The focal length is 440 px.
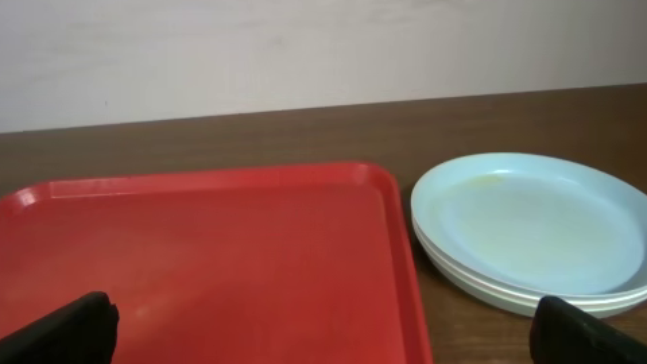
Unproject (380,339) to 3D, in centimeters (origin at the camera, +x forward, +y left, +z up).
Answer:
(28.8, -3.7, -10.1)

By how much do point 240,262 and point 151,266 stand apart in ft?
0.248

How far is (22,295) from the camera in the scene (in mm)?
351

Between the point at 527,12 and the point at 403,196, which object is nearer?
the point at 403,196

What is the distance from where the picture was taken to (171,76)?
599mm

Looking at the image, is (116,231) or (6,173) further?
(6,173)

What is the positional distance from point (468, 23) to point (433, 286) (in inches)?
15.00

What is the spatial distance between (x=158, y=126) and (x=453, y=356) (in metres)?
0.504

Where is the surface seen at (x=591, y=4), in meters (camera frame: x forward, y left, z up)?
(0.540, -0.340, 0.225)

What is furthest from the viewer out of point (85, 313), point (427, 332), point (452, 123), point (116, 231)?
point (452, 123)

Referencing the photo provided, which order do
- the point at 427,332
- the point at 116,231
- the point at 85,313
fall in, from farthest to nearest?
the point at 116,231
the point at 427,332
the point at 85,313

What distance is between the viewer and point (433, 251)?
320 mm

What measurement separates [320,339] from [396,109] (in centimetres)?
37.1

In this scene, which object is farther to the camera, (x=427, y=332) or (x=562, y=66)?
(x=562, y=66)

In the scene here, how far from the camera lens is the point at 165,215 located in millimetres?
429

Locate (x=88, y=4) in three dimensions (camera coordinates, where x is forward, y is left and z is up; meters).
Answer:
(0.549, 0.305, 0.230)

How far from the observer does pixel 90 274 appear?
36.5 cm

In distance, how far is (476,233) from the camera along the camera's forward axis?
36.2 cm

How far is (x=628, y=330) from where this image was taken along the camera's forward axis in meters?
0.278

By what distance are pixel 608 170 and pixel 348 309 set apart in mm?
300

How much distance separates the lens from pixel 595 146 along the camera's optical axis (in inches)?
18.27

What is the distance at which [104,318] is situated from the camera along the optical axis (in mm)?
93

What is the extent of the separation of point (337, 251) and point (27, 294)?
25.1cm
